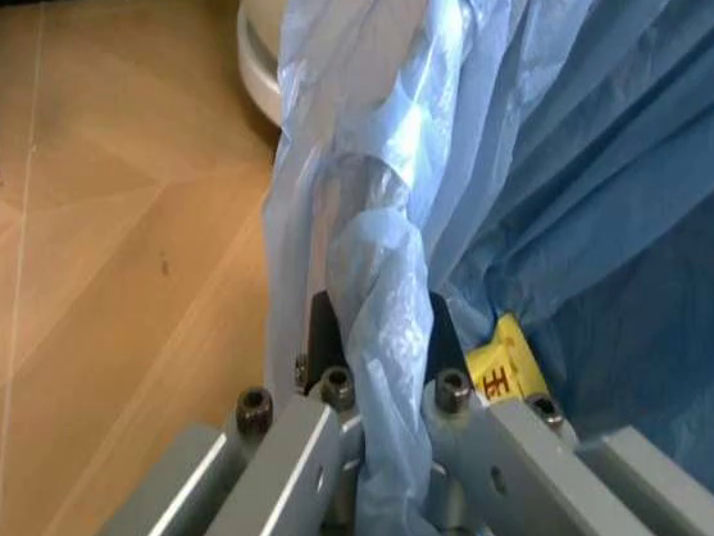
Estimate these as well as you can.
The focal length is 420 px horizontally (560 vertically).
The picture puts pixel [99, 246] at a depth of 0.582 m.
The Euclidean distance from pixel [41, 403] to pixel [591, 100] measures 0.587 m.
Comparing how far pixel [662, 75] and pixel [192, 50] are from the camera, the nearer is pixel [662, 75].
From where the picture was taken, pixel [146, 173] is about 0.654 m away.
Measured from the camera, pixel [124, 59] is 0.773 m away.
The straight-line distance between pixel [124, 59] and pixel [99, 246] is 0.340 m.
